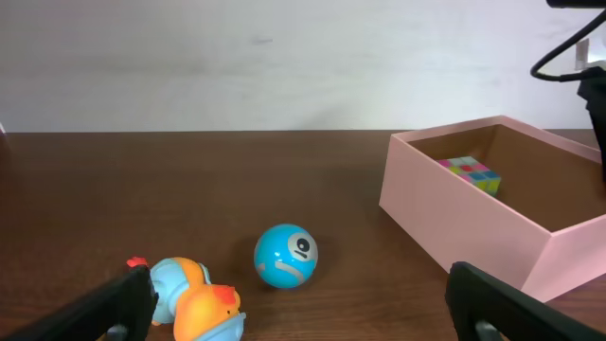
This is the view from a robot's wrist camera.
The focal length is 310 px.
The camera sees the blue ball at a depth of 26.0cm.
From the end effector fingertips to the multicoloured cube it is 35.3cm.
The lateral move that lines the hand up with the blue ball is 1.5cm to the left.
